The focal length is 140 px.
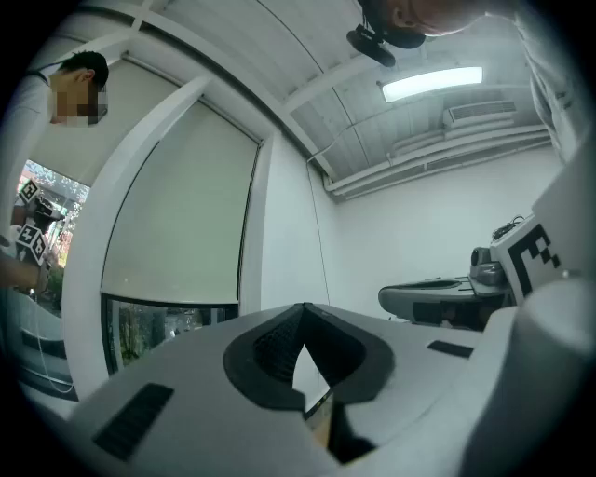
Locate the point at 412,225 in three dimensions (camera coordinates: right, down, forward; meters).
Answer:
(1.481, -0.147, 1.566)

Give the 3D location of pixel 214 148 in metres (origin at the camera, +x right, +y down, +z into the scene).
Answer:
(-0.633, -0.659, 0.852)

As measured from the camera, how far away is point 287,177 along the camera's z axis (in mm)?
1215

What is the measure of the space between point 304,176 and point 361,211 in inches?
42.06

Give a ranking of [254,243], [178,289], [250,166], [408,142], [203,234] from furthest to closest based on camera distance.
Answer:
[408,142] > [250,166] > [254,243] > [203,234] > [178,289]

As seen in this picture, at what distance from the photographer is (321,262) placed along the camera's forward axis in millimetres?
1359

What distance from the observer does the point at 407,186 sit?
169.8 centimetres

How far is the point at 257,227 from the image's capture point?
2.931 ft

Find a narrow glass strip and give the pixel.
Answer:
(159, 329)

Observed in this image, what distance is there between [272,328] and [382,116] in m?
2.083

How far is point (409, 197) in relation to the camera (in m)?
1.659

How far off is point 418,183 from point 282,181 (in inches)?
76.15

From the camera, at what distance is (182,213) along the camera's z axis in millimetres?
630

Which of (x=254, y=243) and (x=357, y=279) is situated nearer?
(x=254, y=243)

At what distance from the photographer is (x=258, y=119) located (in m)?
1.073

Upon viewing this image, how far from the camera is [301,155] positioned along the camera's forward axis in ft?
5.292

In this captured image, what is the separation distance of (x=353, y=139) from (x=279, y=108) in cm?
101.3

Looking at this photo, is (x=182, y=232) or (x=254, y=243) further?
(x=254, y=243)
